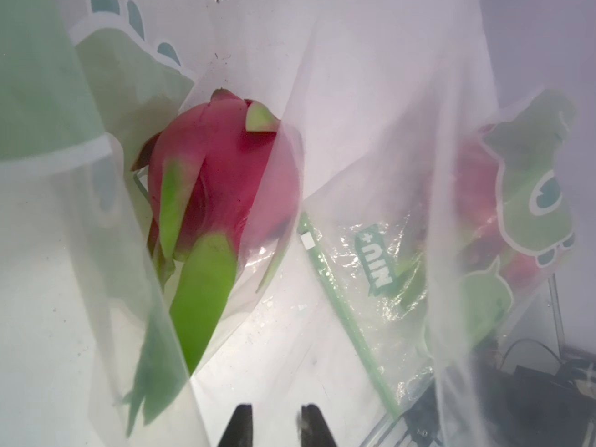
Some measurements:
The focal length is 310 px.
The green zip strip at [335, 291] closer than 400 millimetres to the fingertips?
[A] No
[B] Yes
[B]
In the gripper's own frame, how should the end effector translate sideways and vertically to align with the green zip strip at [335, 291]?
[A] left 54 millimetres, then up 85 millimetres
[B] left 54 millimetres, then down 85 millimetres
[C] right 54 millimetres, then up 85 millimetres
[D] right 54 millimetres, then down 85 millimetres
[D]
